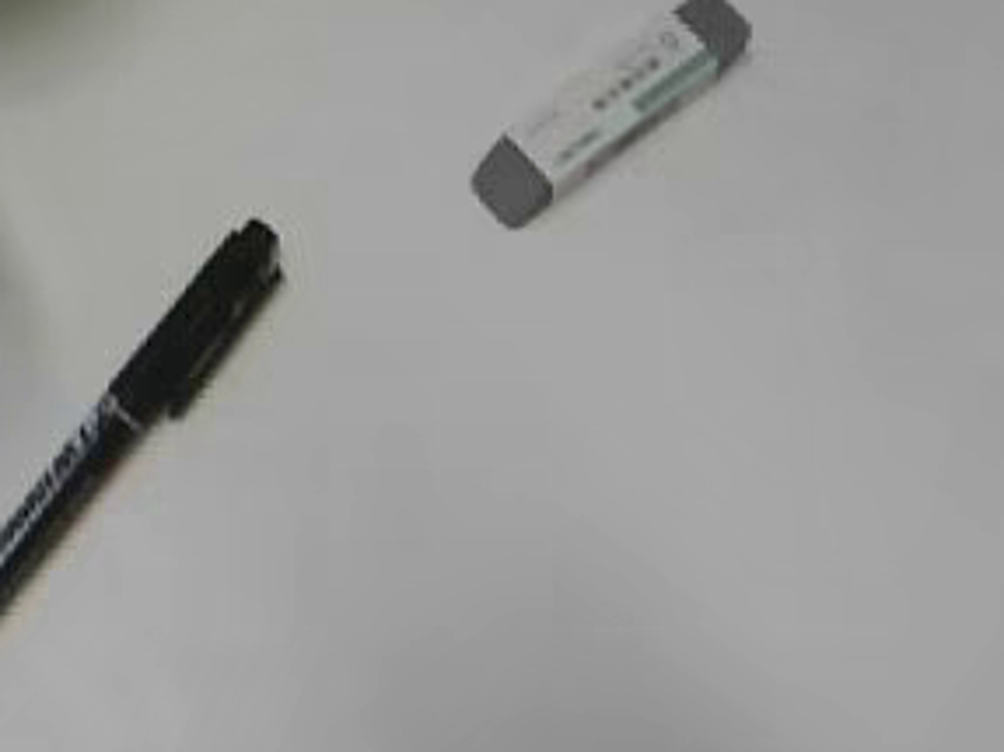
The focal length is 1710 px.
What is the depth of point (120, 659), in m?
0.339
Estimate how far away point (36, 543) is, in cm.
34.2
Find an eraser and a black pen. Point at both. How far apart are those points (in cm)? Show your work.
Eraser: pixel (666, 64), depth ≈ 36.0 cm
Black pen: pixel (194, 341), depth ≈ 35.1 cm
Offset across the image ≈ 11.4 cm
Depth offset = 36.0 − 35.1 = 0.9 cm
Distance = √(offset across the image² + depth offset²) = √(11.4² + 0.9²) = 11.4 cm
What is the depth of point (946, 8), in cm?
37.2
